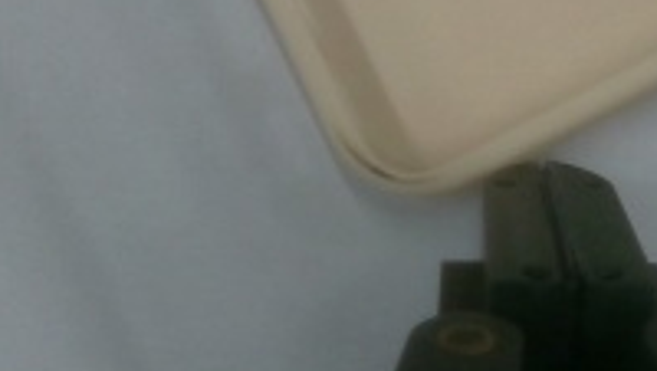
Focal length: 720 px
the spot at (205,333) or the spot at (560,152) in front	The spot at (560,152).
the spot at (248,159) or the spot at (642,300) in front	The spot at (642,300).
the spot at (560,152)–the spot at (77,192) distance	0.080 m.
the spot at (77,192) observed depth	0.127 m.
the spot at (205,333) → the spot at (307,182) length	0.030 m.
